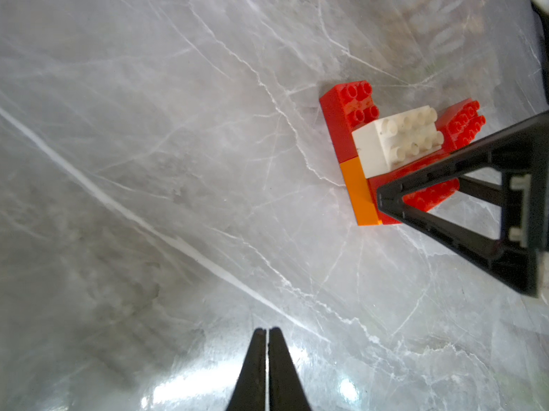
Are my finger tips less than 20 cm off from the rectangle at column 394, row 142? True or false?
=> True
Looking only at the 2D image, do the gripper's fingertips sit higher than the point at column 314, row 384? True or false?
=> True
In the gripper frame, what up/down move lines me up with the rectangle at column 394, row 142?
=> Up: 5.5 cm
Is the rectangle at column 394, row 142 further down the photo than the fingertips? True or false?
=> False
